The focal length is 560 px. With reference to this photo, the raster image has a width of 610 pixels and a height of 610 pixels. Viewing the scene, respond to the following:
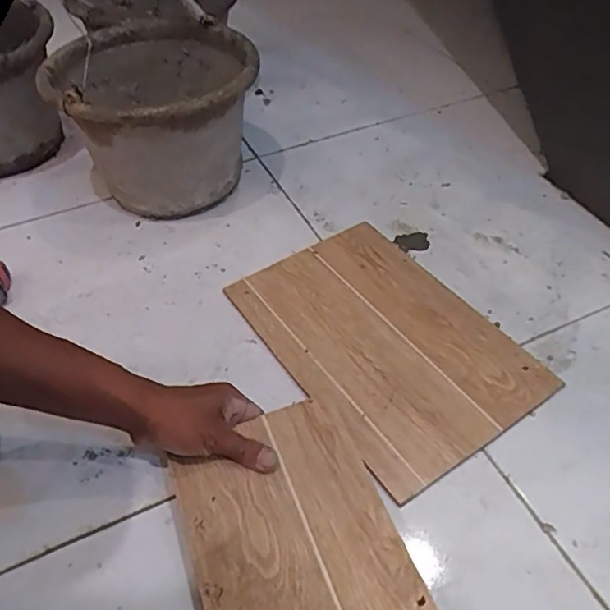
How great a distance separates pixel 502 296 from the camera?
690 millimetres

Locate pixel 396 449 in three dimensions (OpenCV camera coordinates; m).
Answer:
(0.089, 0.140, 0.548)

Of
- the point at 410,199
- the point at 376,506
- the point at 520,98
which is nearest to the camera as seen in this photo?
the point at 376,506

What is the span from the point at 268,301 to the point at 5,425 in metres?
0.313

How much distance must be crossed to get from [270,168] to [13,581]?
65.2 cm

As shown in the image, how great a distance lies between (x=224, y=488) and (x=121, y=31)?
0.699 m

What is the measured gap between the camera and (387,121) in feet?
3.249

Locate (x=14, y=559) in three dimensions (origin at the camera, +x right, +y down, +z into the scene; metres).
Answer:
(-0.256, 0.224, 0.494)

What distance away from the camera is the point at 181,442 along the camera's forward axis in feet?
1.624

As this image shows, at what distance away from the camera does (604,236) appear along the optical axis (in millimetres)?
773

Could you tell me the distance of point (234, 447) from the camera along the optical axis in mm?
517

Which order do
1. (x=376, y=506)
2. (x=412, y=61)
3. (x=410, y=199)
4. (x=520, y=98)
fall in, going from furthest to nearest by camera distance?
1. (x=412, y=61)
2. (x=520, y=98)
3. (x=410, y=199)
4. (x=376, y=506)

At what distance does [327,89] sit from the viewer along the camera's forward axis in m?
1.075

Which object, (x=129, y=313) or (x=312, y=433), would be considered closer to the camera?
(x=312, y=433)

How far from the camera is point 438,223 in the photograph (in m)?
0.800

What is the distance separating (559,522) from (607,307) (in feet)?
0.962

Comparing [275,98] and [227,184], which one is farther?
[275,98]

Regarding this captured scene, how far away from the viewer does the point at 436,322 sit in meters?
0.655

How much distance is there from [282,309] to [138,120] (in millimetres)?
280

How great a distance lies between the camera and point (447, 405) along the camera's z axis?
57.9 cm

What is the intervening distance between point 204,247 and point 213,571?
427mm

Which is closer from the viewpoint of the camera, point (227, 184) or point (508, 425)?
point (508, 425)

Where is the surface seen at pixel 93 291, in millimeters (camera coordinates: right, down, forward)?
(-270, -18, 711)
